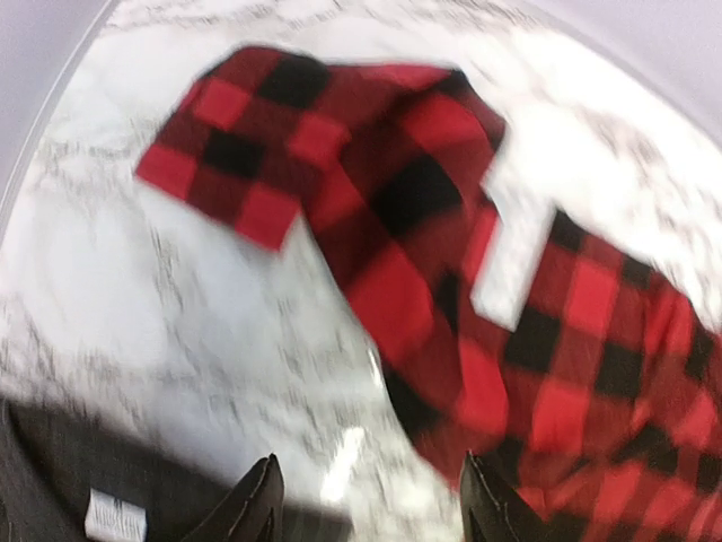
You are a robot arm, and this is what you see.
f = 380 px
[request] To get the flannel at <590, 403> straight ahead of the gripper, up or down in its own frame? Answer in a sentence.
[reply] In the tool frame, pointing straight at the flannel at <590, 403> requires the gripper to move down.
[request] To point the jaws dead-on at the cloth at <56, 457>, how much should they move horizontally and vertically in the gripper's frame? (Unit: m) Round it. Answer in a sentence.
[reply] Go 0.16 meters to the left and 0.05 meters down.
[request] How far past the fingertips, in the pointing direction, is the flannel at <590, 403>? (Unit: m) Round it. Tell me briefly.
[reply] Something like 0.09 meters.
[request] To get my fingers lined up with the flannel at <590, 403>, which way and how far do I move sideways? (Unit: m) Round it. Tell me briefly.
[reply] About 0.14 meters to the right, I think.
